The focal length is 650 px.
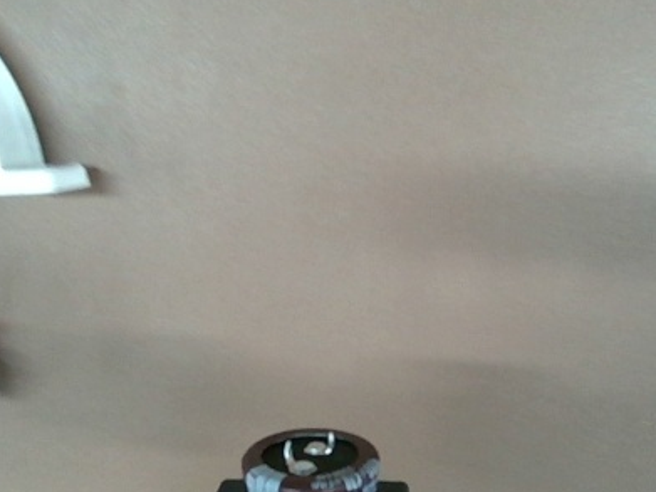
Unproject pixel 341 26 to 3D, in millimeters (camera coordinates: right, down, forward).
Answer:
(5, -76, 231)

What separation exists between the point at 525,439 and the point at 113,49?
0.213 meters

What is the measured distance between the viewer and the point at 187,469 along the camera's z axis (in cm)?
26.2

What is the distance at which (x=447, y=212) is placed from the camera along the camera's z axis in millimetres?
238

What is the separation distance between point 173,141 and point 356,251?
0.254 feet

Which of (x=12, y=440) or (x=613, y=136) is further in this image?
(x=12, y=440)

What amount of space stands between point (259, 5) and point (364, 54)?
40 millimetres

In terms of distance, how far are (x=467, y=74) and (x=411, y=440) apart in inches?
5.52

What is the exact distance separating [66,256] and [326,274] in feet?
0.326

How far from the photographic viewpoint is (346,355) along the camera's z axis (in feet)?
0.820

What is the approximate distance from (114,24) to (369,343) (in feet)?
0.481

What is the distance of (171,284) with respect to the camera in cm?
25.0

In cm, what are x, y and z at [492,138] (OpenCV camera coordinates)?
(5.9, -3.8, 23.3)

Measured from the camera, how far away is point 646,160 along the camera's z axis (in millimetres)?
231

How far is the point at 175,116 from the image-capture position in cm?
24.0

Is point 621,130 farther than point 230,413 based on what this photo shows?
No

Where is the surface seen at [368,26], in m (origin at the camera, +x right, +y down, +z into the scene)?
(0.014, -0.076, 0.230)

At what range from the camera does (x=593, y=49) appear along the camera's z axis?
0.226 meters

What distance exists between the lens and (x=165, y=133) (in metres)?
0.241

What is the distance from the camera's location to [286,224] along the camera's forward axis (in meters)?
0.243
